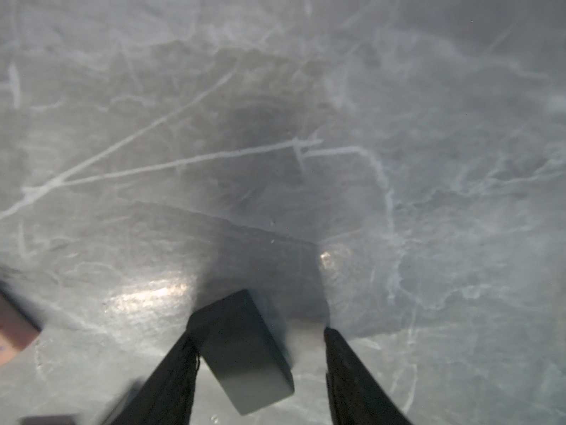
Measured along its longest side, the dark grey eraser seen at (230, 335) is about five centimetres.
